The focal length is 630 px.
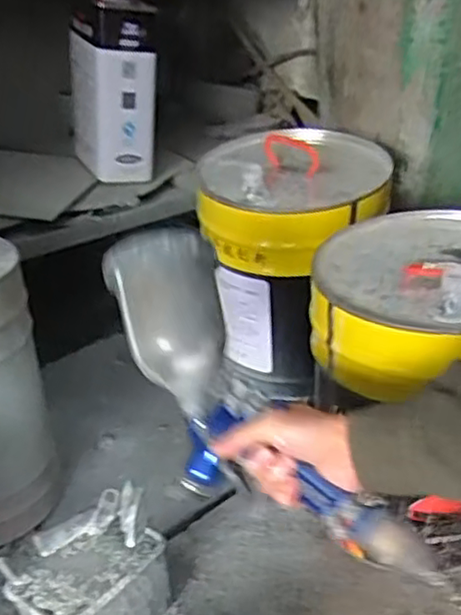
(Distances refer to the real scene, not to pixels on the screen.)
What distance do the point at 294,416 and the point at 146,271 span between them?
182 mm

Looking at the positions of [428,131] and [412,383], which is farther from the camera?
[428,131]

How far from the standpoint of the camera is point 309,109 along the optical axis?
1496 millimetres

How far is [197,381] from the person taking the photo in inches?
22.41

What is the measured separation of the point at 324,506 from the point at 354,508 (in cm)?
2.5

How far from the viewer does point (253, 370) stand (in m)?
0.957

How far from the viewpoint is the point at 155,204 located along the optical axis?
1.217m

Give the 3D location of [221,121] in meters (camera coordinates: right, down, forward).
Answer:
(-0.016, -0.375, 1.552)

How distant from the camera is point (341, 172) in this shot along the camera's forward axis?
924 millimetres

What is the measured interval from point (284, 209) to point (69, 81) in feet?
2.162

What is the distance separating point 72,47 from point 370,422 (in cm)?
98.8

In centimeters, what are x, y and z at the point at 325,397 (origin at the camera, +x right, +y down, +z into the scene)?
(11.0, 10.8, 73.0)

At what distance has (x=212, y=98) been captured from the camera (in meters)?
1.540

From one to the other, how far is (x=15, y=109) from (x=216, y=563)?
0.951 metres

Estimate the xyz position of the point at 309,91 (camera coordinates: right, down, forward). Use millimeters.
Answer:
(167, -415, 1479)

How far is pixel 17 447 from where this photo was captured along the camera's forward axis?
774 millimetres

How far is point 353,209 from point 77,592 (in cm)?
54.3

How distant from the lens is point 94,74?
1163 millimetres

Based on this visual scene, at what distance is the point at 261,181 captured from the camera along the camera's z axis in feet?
2.829
